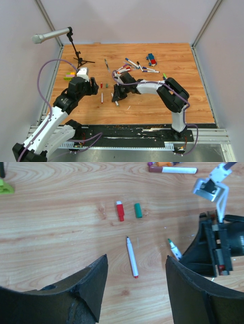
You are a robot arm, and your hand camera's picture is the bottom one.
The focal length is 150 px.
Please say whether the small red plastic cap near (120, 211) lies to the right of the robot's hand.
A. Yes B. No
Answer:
B. No
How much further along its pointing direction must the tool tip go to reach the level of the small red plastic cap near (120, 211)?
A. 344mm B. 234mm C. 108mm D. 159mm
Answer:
D. 159mm
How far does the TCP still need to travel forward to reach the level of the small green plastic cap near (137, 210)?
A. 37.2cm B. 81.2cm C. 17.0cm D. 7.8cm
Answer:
C. 17.0cm
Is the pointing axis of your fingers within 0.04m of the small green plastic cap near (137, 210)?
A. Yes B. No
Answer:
B. No
